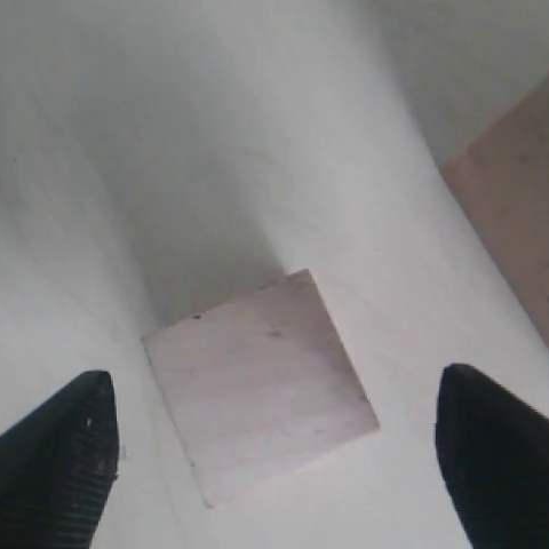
distance, fingertips to the large pale wooden cube at pixel x=263, y=394	5 mm
